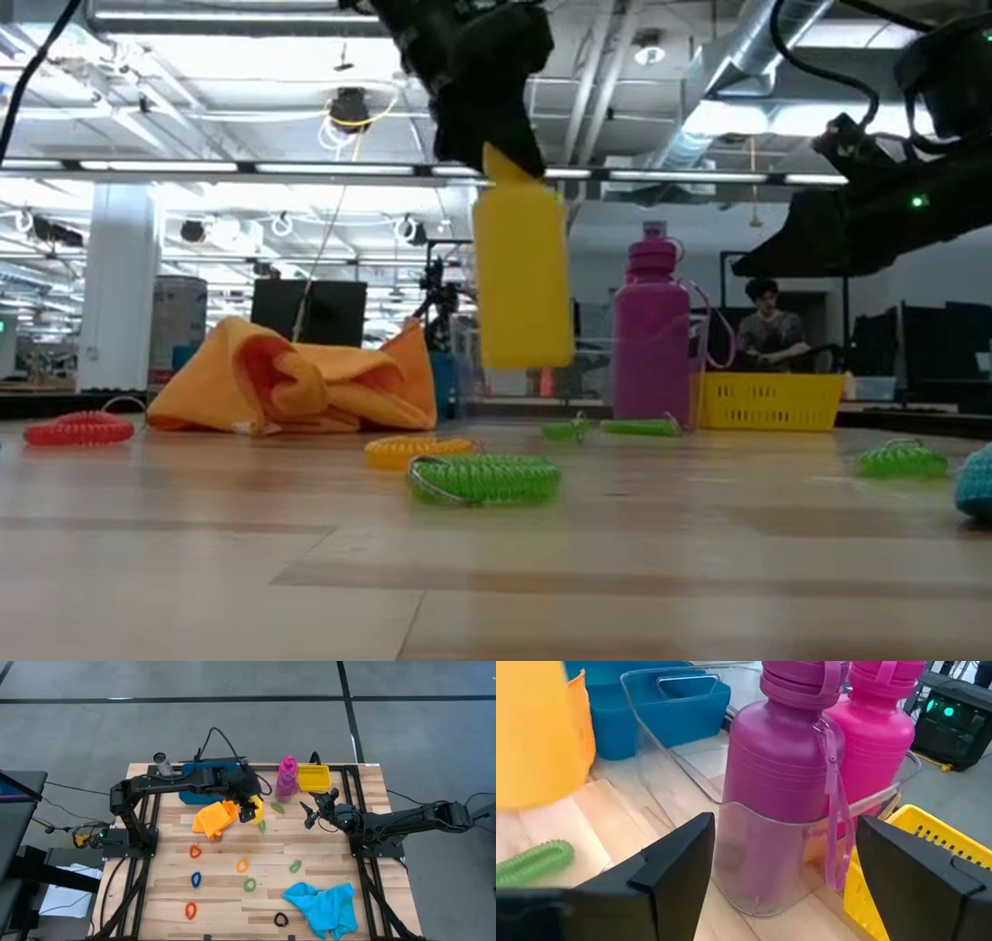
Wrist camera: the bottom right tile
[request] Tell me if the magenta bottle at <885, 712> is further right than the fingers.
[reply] yes
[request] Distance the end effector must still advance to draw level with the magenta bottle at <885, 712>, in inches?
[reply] 4.9 inches
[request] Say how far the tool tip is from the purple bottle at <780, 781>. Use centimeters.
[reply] 7.2 centimeters
